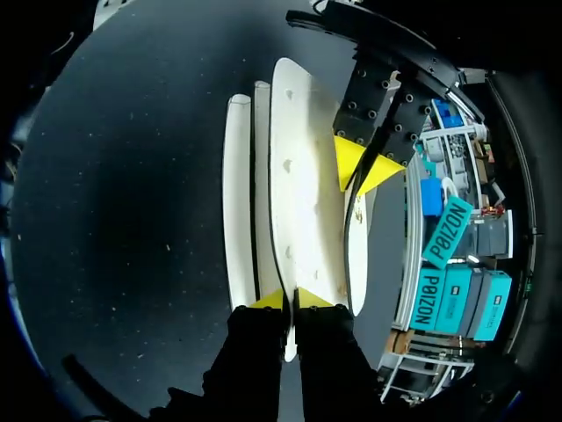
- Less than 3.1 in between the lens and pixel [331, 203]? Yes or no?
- No
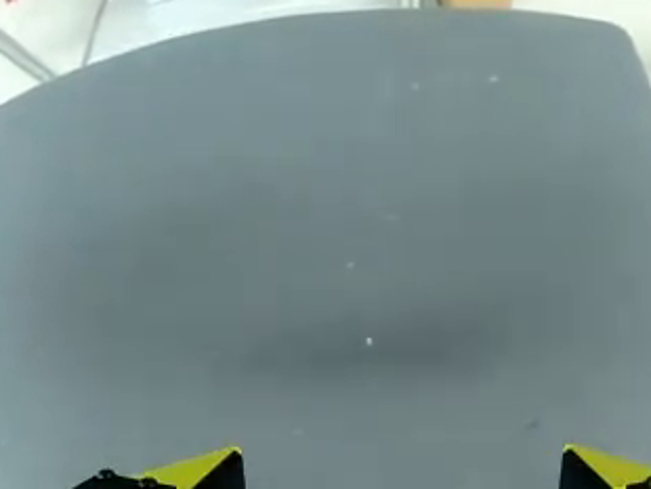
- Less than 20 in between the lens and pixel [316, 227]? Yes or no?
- Yes
